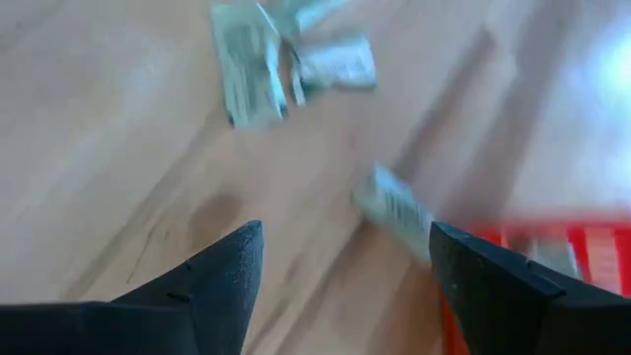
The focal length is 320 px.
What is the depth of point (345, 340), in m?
0.178
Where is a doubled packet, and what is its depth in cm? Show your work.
Position in the image: (246, 34)
Edge pixels: (222, 68), (277, 60)
Size in the image = √((277 - 222)² + (68 - 60)²) = 56 px
Physical size ≈ 3.0 cm
Depth = focal length × physical size / size in the image = 320 × 3.0 / 56 = 17.1 cm
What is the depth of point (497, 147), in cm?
23.4
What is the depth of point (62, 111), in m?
0.138
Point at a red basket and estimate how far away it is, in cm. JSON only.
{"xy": [598, 238], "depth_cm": 19.8}
